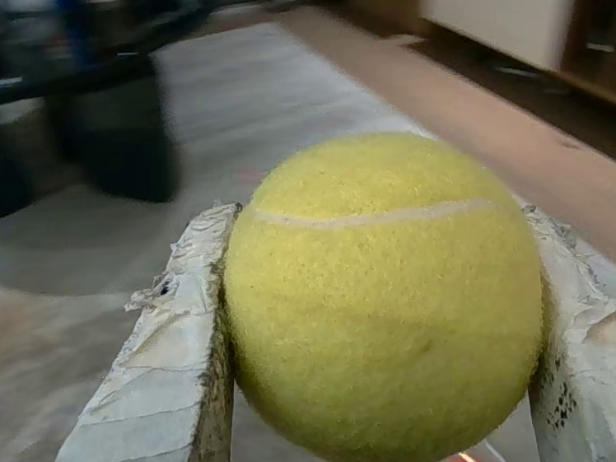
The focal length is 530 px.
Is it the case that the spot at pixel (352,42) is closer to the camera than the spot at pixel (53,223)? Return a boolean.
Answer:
False
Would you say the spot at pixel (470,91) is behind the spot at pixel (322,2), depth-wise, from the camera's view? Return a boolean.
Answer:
False
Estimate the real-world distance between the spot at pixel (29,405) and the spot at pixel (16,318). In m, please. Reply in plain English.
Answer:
approx 0.22 metres
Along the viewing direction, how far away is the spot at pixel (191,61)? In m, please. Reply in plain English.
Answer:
Roughly 1.99 metres.
